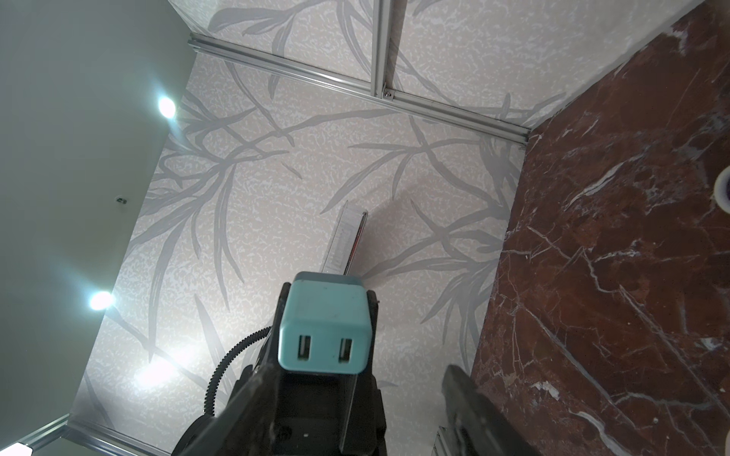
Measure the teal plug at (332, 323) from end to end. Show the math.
Real size ≈ 3.8 cm
Endpoints: (282, 320), (371, 326)
Apparent size = sqrt((371 - 282)^2 + (326 - 320)^2) = 89 px
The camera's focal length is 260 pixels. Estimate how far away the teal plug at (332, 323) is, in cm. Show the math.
Distance from the camera = focal length * real size / apparent size = 260 * 3.8 / 89 = 11.1 cm
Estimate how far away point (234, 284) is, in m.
0.69
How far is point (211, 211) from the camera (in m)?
0.71
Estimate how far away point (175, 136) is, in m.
0.73
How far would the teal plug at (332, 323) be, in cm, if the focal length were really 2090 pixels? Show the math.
Distance from the camera = focal length * real size / apparent size = 2090 * 3.8 / 89 = 89.2 cm
